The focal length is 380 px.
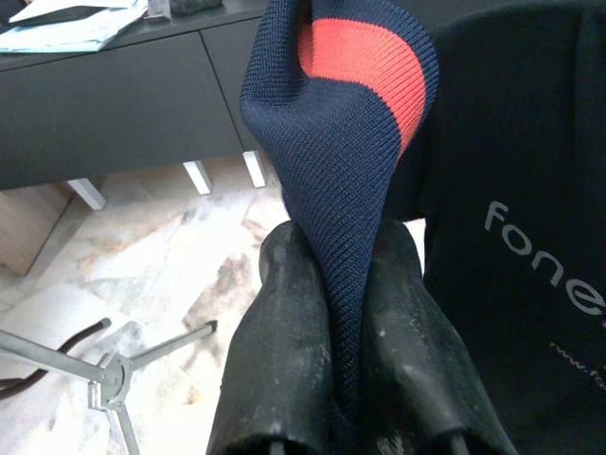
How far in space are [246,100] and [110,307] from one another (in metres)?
1.072

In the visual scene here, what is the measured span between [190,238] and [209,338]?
0.340 m

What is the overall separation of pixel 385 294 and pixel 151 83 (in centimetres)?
91.0

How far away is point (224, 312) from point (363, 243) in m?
0.915

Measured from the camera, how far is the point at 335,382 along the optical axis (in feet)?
0.207

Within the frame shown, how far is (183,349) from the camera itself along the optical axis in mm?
895

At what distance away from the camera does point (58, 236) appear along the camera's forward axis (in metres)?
1.245

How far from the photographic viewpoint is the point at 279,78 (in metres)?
0.091

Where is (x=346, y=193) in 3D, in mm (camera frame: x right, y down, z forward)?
(8, -7, 67)

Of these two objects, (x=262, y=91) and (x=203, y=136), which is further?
(x=203, y=136)

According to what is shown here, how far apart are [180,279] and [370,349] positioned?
1038 mm

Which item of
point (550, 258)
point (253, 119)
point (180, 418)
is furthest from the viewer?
point (180, 418)

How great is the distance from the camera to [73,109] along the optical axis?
882 millimetres

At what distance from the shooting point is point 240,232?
3.597ft

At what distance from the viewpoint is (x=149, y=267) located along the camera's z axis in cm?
108.1

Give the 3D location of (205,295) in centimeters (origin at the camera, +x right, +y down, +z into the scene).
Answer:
(-24.6, 16.6, 98.2)

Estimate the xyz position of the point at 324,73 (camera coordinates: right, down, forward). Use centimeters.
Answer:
(0.5, -3.5, 8.2)

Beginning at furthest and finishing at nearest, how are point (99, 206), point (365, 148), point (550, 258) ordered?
point (99, 206) → point (550, 258) → point (365, 148)

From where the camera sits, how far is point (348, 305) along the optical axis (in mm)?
64

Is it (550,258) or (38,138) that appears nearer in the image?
(550,258)

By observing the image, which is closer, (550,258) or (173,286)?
(550,258)

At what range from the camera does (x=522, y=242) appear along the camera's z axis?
0.903 ft
